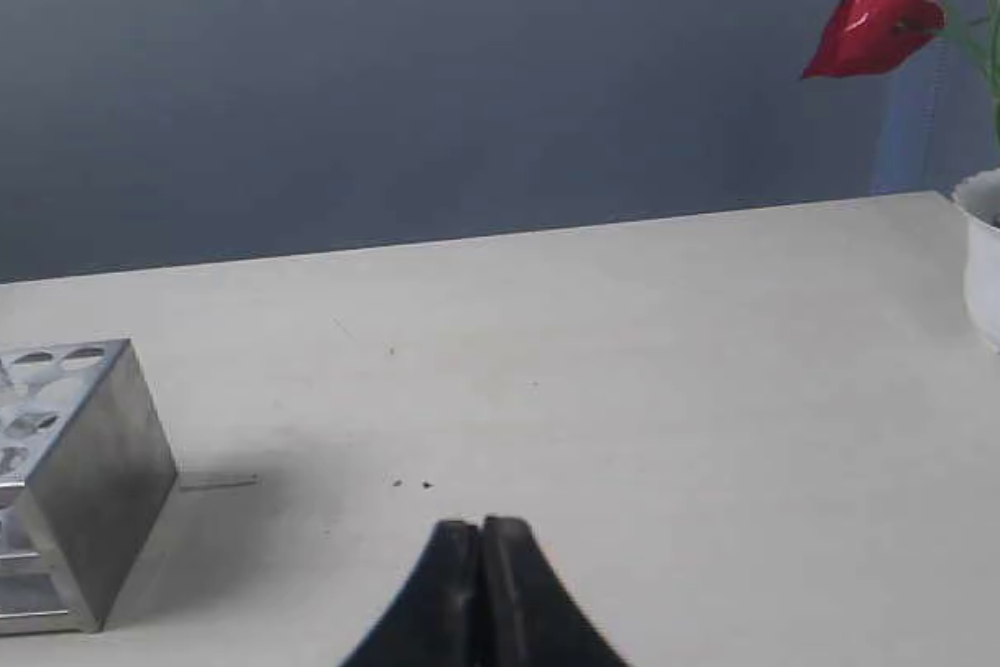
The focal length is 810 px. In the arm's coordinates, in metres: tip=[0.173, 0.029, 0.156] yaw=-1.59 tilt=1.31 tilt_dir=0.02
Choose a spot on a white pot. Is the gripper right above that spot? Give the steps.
White pot: pixel (992, 253)
Where the gripper would land: below the picture
Gap right in the picture ~ 0.268 m
Gap up in the picture ~ 0.324 m
Picture right, in the arm's axes = (cos(yaw), sin(yaw)) = (cos(-1.59), sin(-1.59)) = (-0.019, -1.000)
Picture up, in the arm's axes = (-sin(yaw), cos(yaw)) = (1.000, -0.019)
Move = gap right * picture right + gap up * picture up = 0.268 * (-0.019, -1.000) + 0.324 * (1.000, -0.019) = (0.319, -0.274) m
Target = tip + move = (0.173, 0.029) + (0.319, -0.274) = (0.492, -0.245) m
Distance to move = sqrt(0.319**2 + (-0.274)**2) = 0.421 m
Lined up (within 0.02 m)? 0.421 >= 0.02, so no
